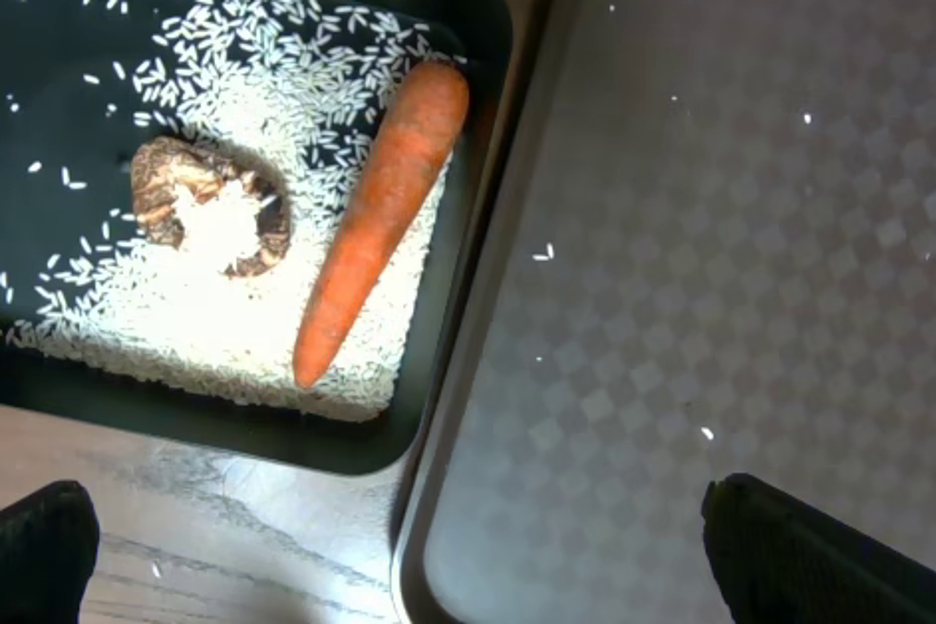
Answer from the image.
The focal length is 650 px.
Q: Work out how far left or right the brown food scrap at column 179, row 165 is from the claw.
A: 0.080 metres to the left
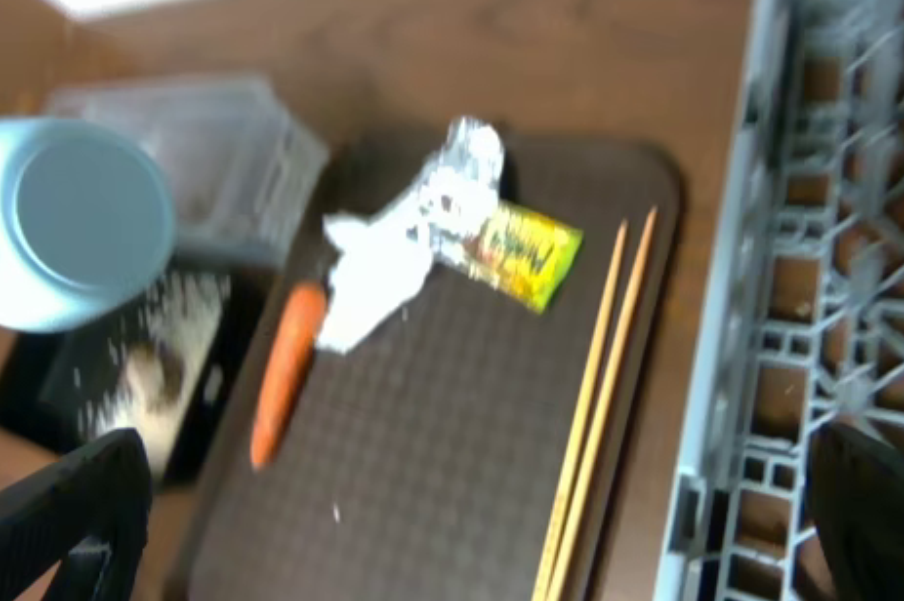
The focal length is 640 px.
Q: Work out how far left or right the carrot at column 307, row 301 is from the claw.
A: 0.137 metres to the left
